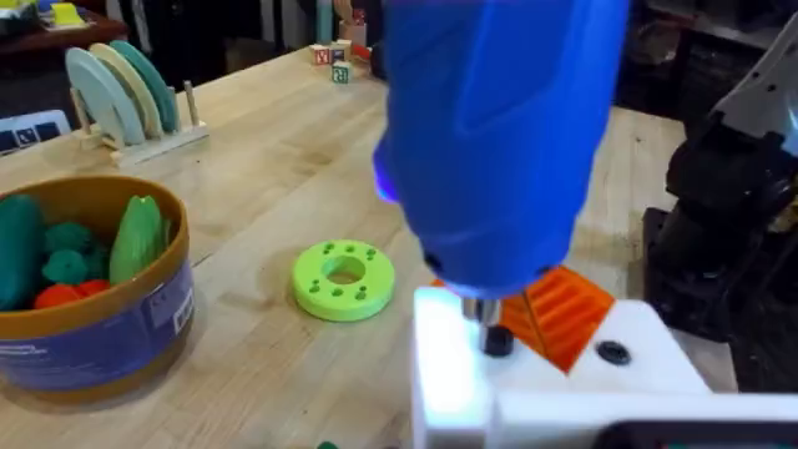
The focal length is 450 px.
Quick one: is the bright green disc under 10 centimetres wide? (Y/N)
Y
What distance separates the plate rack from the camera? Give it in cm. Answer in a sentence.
I'd estimate 55.2 centimetres.
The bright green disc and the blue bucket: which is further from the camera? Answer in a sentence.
The bright green disc sits farther back.
